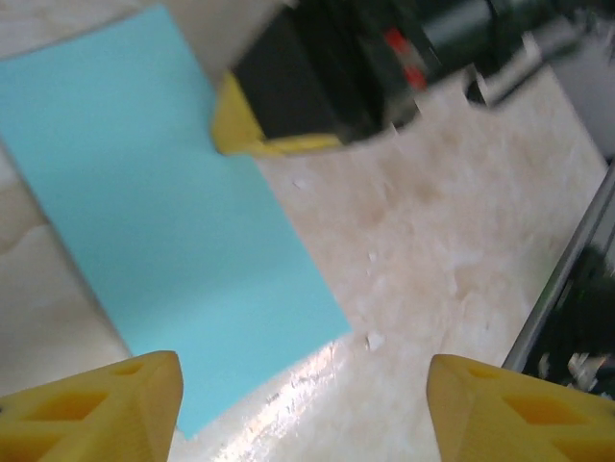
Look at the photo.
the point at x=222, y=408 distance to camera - 196 mm.
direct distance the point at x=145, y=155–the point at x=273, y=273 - 98 mm.
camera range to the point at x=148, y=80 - 216 mm.
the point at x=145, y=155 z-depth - 207 mm.
